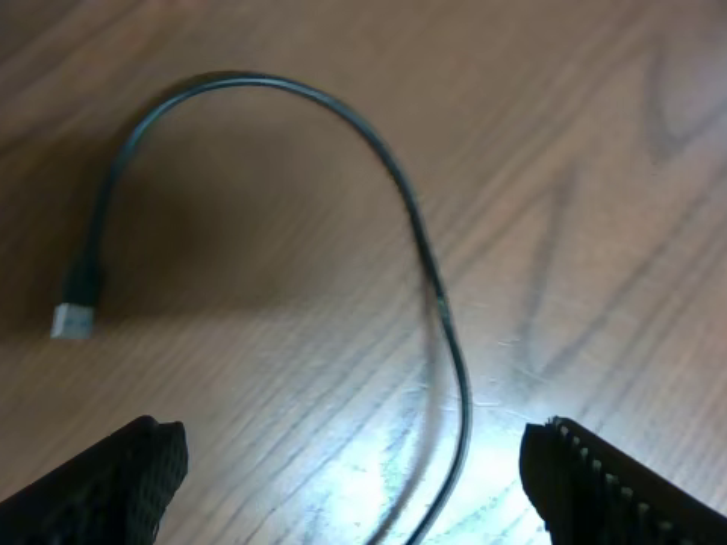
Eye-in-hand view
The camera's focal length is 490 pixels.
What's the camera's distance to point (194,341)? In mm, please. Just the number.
205
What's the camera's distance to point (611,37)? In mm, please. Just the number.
251
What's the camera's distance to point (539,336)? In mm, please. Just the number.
235
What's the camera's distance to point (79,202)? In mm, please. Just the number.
200
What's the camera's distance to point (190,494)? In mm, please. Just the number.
202
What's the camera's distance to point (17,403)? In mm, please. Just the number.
191
